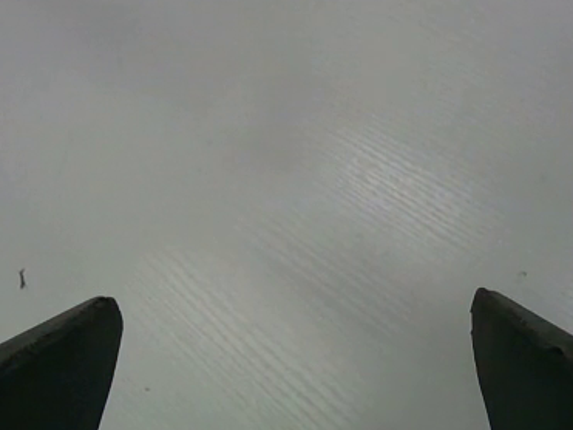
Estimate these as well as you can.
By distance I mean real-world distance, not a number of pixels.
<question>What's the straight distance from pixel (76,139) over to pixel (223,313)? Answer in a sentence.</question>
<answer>The straight-line distance between pixel (76,139) and pixel (223,313) is 15 cm.</answer>
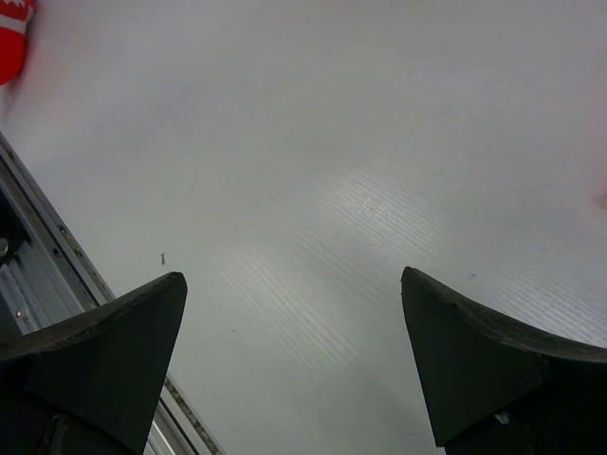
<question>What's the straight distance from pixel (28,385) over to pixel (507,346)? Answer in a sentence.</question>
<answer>The straight-line distance between pixel (28,385) and pixel (507,346) is 9 cm.</answer>
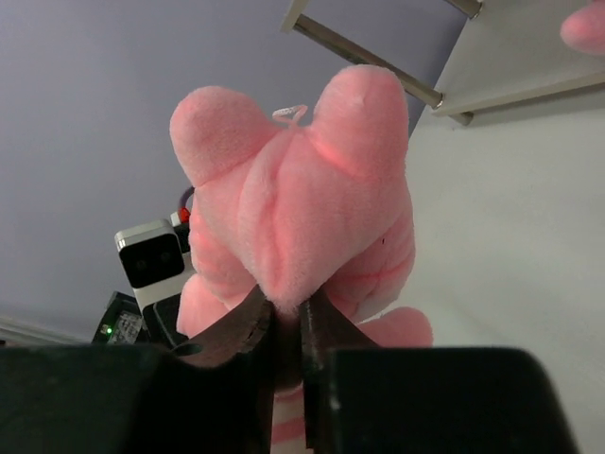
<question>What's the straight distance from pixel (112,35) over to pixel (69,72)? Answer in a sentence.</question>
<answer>The straight-line distance between pixel (112,35) and pixel (69,72) is 10 cm.</answer>
